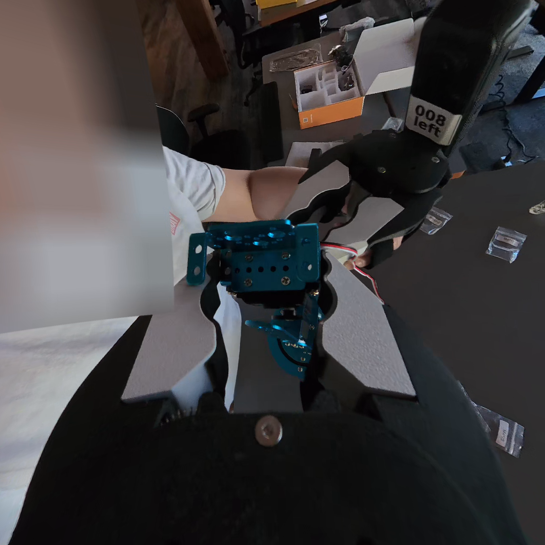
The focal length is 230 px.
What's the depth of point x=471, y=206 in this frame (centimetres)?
Roughly 43.1cm.
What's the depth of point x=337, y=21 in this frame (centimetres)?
Roughly 267.7cm.
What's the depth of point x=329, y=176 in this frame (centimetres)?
Roughly 18.3cm.
